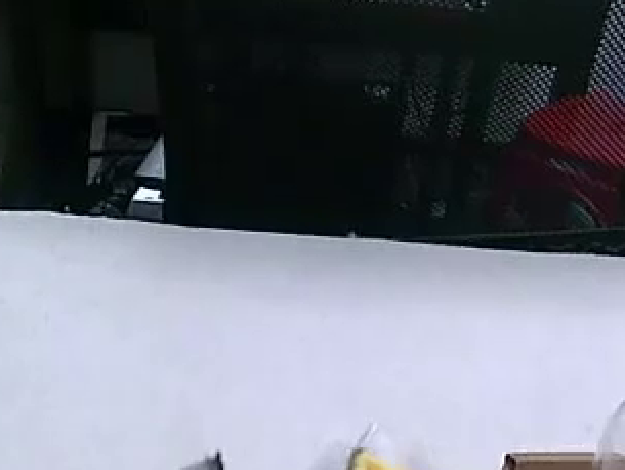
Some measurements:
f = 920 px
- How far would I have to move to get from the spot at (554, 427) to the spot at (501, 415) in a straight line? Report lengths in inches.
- Around 1.0 in.
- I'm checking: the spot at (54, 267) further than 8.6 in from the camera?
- Yes.
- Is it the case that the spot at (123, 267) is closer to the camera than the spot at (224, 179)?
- Yes.
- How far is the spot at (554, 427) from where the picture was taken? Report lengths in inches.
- Around 16.5 in.
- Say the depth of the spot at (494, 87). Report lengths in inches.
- Around 25.8 in.
